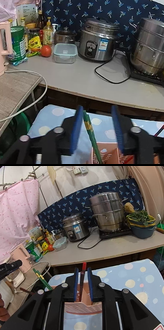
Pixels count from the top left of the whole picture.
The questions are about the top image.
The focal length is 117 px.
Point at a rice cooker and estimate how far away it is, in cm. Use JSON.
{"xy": [98, 41], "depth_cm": 67.0}
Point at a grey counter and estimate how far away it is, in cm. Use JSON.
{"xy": [89, 83], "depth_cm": 56.7}
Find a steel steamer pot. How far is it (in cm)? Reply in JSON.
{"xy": [155, 49], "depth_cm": 56.4}
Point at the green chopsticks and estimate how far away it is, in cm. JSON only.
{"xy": [91, 134], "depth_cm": 19.8}
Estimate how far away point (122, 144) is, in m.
0.066
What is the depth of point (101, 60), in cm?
75.1
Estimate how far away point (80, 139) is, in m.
0.356
